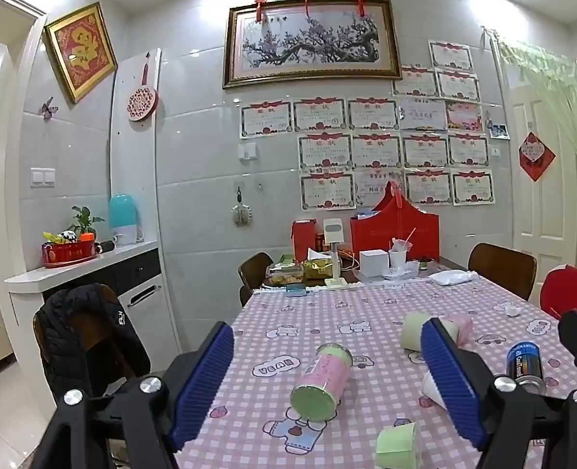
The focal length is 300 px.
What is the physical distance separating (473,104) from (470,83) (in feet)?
0.449

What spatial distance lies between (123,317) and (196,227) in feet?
2.339

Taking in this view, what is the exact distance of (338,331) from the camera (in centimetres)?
66.5

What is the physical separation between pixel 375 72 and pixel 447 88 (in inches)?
16.76

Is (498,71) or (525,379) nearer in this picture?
(525,379)

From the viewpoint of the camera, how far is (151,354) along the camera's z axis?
54.13 inches

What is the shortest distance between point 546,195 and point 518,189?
0.812 metres

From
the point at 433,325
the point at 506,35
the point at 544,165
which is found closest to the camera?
the point at 433,325

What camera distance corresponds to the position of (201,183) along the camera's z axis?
61.65 inches

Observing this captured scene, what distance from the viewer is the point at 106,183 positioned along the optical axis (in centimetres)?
157.0

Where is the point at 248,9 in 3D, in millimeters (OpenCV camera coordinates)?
(-292, -1366, 1413)

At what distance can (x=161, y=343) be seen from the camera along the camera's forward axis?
1.506m

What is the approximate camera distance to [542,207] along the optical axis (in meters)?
1.780

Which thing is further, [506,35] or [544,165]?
[544,165]

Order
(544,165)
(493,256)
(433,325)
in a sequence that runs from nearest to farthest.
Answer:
(433,325) → (493,256) → (544,165)

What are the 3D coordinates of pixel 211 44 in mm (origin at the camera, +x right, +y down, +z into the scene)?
(-495, -1129, 1473)

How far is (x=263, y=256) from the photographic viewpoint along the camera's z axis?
136.3cm

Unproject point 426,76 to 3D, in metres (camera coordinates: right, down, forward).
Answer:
(0.746, -0.905, 1.364)

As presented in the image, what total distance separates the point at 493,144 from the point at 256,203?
4.608 feet

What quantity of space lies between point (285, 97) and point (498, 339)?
1.450m

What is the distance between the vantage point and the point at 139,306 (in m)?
1.351

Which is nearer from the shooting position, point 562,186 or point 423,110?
point 423,110

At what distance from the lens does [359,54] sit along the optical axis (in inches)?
54.43
